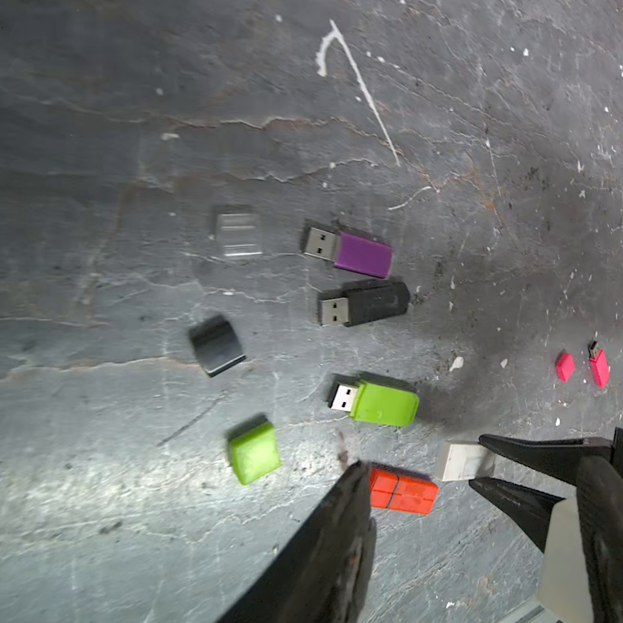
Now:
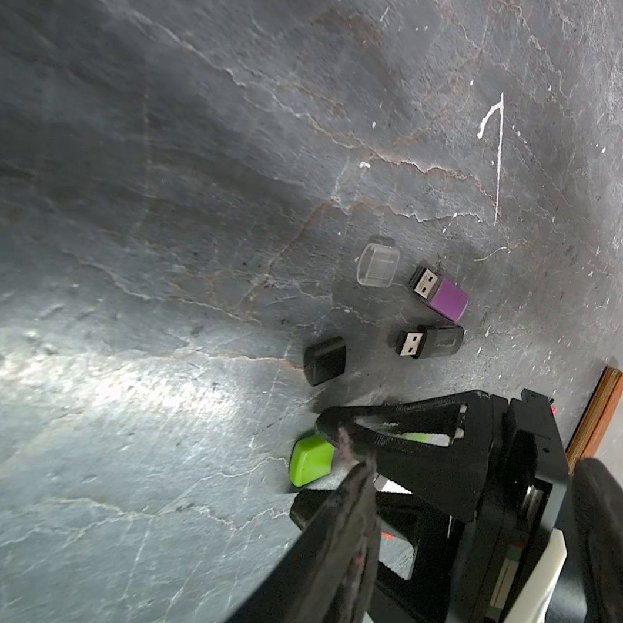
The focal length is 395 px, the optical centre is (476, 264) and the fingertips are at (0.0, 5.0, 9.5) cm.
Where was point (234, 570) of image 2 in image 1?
[215, 584]
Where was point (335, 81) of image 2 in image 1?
[80, 56]
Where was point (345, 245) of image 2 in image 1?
[187, 225]
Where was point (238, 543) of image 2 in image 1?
[205, 556]
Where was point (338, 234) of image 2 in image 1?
[171, 215]
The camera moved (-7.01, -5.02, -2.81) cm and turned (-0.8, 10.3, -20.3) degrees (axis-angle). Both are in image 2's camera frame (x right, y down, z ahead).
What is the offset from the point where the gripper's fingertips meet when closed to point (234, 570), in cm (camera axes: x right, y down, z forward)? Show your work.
Same point in image 1: (215, 584)
Lens distortion: small
Corrected for the turn = (215, 584) rotated by (0.8, -10.3, 20.3) degrees = (-16, 490)
Parallax in x = -16 - 234 = -250 px
Pixels from centre = -16 - 476 = -492 px
Depth = (focal length * move right - pixels from centre * move ahead) / parallax = (395 * (-7.01) - (-492) * (-2.81)) / (-250) = (-2768.95 - 1382.52) / (-250) = -4151.47 / (-250) = 16.6 cm
Right of the camera ≈ -10.2 cm
Down from the camera ≈ 12.1 cm
From the fingertips = (right, down, depth) - fingertips = (-10.2, 12.1, 16.6) - (0.0, 5.0, 9.5) = (-10.2, 7.1, 7.1) cm
Between the fingers? no
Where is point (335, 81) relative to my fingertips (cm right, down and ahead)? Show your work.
Same point in image 1: (80, 56)
Lens distortion: small
Corrected for the turn = (80, 56) rotated by (0.8, -10.3, 20.3) degrees = (33, -164)
Parallax in x = 33 - 335 = -302 px
Pixels from centre = 33 - 476 = -443 px
Depth = (focal length * move right - pixels from centre * move ahead) / parallax = (395 * (-7.01) - (-443) * (-2.81)) / (-302) = (-2768.95 - 1244.83) / (-302) = -4013.78 / (-302) = 13.3 cm
Right of the camera ≈ -4.7 cm
Down from the camera ≈ -5.7 cm
From the fingertips = (right, down, depth) - fingertips = (-4.7, -5.7, 13.3) - (0.0, 5.0, 9.5) = (-4.7, -10.7, 3.8) cm
Between the fingers? no
